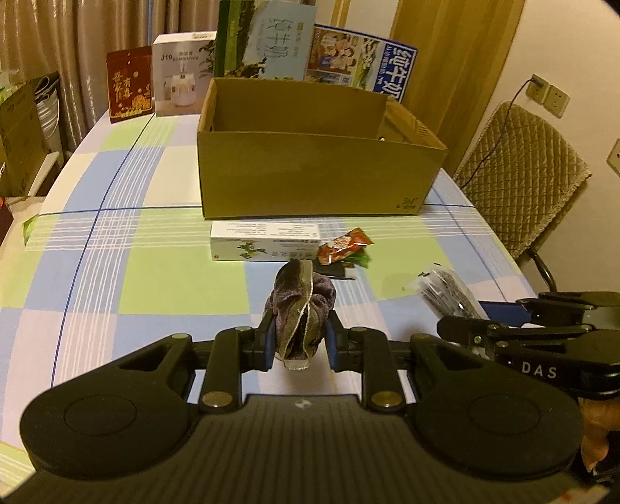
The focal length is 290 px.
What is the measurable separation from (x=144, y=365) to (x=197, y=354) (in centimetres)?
2.2

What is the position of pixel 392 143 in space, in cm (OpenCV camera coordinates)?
(11.3, -12.9, 33.8)

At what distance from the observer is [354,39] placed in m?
0.552

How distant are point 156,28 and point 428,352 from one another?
1.584 meters

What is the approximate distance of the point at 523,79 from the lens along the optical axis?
2.178 feet

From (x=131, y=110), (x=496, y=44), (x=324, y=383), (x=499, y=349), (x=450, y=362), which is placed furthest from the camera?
(x=496, y=44)

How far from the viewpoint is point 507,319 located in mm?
177

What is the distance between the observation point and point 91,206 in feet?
1.163

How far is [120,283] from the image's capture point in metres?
0.286

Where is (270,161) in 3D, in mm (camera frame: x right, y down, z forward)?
(-38, -99, 326)

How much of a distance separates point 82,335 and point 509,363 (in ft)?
1.204

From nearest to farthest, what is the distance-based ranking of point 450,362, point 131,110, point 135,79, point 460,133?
1. point 450,362
2. point 135,79
3. point 131,110
4. point 460,133

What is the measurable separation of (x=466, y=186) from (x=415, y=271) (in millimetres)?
788

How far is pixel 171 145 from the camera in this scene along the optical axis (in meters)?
0.485

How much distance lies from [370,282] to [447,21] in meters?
0.841

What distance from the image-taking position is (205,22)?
42.03 inches

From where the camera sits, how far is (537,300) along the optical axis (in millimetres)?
166

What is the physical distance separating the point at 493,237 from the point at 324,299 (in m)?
0.485

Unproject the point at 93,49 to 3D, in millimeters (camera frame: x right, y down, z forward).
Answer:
(-1084, -1017, 922)

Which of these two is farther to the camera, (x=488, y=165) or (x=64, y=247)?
(x=488, y=165)

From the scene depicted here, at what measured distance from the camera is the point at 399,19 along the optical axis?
587 millimetres

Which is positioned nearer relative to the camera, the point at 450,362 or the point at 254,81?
the point at 450,362
